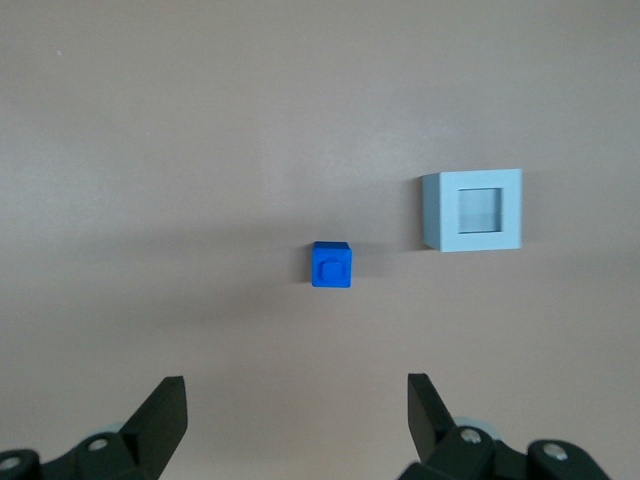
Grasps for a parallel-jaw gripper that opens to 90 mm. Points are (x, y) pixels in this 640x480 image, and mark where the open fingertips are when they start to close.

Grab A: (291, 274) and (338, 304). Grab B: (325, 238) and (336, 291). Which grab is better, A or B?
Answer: B

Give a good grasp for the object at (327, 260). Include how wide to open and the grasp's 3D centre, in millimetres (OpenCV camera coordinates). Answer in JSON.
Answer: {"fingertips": [[304, 265], [358, 265]], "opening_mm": 66, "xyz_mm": [8, 30, 468]}

